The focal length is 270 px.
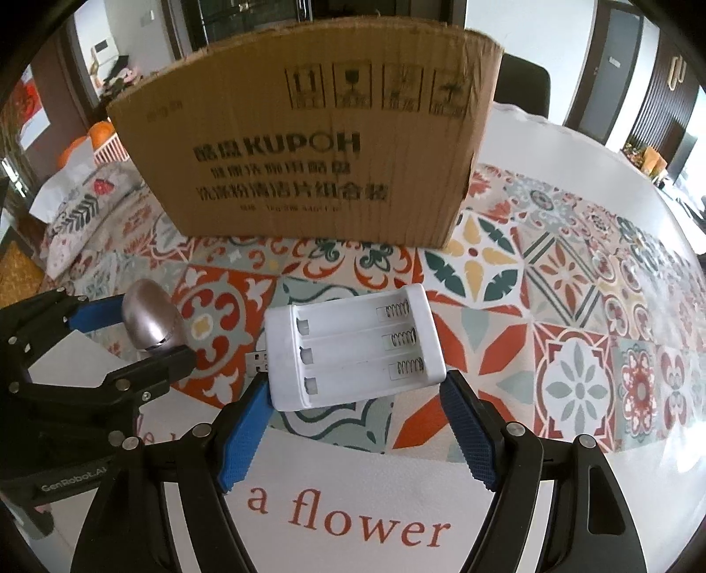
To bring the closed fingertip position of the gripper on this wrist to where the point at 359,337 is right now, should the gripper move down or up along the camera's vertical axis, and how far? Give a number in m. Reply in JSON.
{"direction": "up", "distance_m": 0.022}

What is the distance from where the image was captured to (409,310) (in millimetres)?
118

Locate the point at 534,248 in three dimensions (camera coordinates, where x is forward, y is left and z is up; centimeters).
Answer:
(19.5, -15.3, 4.8)

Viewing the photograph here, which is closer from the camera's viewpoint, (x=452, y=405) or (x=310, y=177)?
(x=452, y=405)

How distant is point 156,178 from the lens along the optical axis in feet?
0.469

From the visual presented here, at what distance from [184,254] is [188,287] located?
4.0cm

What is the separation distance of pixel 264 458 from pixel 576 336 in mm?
231

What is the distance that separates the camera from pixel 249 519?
112 mm

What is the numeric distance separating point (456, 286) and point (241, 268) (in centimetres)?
15.8

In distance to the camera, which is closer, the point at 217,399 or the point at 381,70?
the point at 381,70

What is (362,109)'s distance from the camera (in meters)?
0.102

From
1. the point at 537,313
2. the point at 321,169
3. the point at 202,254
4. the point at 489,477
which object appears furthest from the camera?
the point at 202,254

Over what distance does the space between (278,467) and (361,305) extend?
0.337 feet

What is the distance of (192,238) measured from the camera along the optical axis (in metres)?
0.214

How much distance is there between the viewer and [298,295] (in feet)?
0.590

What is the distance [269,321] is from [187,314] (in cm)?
10.9

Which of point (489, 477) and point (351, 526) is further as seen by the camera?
point (351, 526)

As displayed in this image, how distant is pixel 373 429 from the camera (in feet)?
0.456

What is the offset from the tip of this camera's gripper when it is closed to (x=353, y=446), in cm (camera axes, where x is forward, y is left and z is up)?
(0.6, 0.3, -4.2)

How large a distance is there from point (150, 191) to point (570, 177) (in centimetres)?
57.3

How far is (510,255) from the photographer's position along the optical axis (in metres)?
0.192

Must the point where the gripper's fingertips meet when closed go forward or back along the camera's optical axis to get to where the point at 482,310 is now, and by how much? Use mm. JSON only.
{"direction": "forward", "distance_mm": 41}

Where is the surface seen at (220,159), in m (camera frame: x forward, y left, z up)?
(0.132, 0.082, 0.087)

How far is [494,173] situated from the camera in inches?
9.66

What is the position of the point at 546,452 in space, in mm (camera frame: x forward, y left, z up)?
(61, -60, -47)

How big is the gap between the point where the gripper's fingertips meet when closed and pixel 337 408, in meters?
0.030

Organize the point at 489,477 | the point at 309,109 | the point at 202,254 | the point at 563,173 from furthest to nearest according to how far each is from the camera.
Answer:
the point at 563,173 → the point at 202,254 → the point at 309,109 → the point at 489,477
